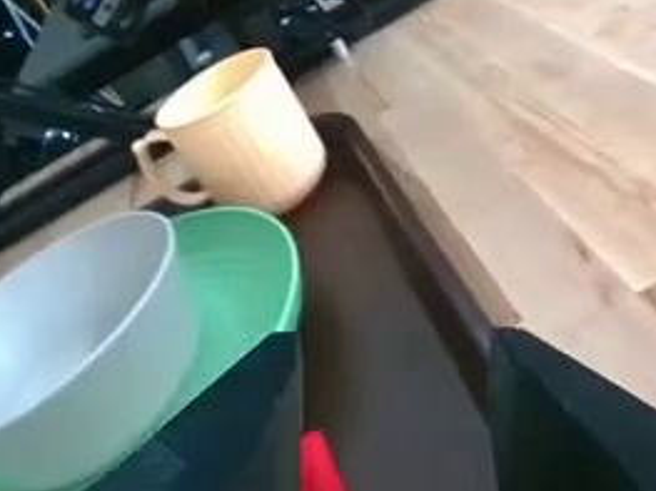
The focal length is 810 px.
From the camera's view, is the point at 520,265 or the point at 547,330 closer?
the point at 547,330

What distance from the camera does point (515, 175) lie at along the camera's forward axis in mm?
434

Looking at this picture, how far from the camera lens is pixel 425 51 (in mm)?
633

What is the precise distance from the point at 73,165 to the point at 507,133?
48.3cm

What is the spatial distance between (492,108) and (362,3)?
0.288 metres

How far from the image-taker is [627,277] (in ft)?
1.097

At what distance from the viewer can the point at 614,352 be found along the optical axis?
0.307 metres

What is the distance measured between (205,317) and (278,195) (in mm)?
96

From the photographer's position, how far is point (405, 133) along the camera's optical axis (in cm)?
53.9

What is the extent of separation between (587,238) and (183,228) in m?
0.247

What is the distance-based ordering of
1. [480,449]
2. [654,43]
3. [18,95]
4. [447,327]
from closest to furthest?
[480,449], [447,327], [654,43], [18,95]

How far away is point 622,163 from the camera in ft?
1.298

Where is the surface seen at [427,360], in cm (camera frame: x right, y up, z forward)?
(4.3, -4.9, 35.1)

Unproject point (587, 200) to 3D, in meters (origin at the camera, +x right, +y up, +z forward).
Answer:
(0.123, 0.021, 0.386)

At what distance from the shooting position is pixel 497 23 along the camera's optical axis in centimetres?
60.6

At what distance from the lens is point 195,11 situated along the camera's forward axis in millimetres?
724

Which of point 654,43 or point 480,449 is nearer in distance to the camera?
point 480,449

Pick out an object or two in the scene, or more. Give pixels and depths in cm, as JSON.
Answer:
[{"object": "tray", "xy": [390, 312], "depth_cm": 39.0}]
